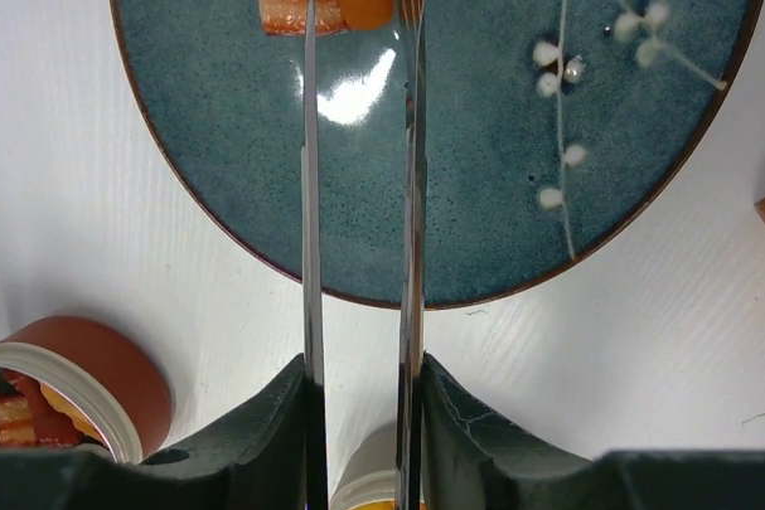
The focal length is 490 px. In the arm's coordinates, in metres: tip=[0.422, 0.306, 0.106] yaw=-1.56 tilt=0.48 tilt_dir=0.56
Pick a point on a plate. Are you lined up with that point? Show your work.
Plate: pixel (570, 106)
Going straight down, the gripper lands at: (408, 269)
Offset right in the image ≈ 0.054 m
Offset up in the image ≈ 0.065 m
Image right, in the arm's axes = (cos(yaw), sin(yaw)) = (cos(-1.56), sin(-1.56)) = (0.011, -1.000)
Image up, in the arm's axes = (-sin(yaw), cos(yaw)) = (1.000, 0.011)
Move = offset right * image right + offset up * image up = 0.054 * (0.011, -1.000) + 0.065 * (1.000, 0.011) = (0.066, -0.053) m
Goal = tip + move = (0.422, 0.306) + (0.066, -0.053) = (0.488, 0.253) m
Length of the move = sqrt(0.066^2 + (-0.053)^2) = 0.085 m
Lined up (within 0.02 m)? 0.085 >= 0.02, so no
